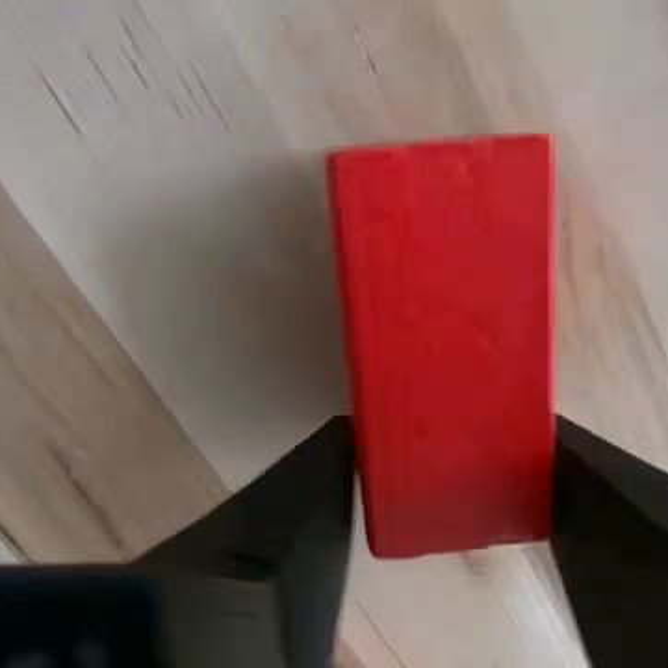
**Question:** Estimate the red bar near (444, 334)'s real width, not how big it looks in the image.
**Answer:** 2.8 cm

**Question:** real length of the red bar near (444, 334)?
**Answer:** 5.8 cm

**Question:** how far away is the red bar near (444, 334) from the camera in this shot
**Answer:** 8.0 cm

